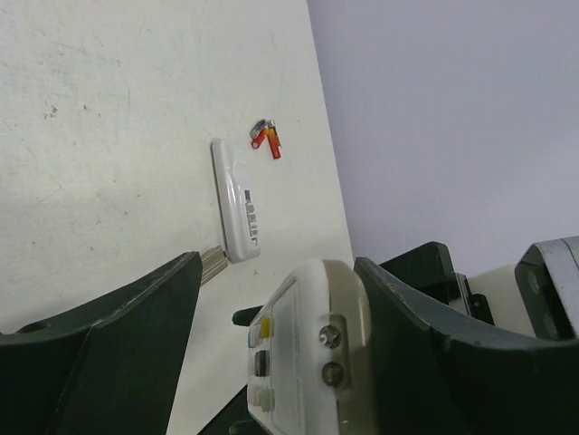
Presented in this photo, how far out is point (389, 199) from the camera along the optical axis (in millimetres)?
788

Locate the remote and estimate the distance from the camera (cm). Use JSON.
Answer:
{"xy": [308, 354], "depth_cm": 9.2}

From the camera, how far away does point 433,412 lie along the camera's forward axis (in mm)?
68

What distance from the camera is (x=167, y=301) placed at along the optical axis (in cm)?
11.2

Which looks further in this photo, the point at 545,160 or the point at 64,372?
the point at 545,160

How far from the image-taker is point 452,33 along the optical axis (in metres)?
0.699

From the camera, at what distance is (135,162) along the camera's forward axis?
28.3cm

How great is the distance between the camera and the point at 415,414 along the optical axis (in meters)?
0.076

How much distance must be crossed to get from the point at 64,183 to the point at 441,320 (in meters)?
0.237

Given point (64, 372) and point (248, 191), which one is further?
point (248, 191)

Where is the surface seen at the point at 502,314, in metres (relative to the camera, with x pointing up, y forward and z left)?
(-0.045, 0.172, -0.105)

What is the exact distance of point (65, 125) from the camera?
9.23 inches

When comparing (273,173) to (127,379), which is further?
(273,173)

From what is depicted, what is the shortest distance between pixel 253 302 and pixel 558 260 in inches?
12.60

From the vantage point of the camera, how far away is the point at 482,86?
0.687m

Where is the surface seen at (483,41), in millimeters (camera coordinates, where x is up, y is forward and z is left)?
(347, 677, -378)

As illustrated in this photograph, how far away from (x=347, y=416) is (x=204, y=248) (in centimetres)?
27.8

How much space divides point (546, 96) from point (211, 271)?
68.6 cm
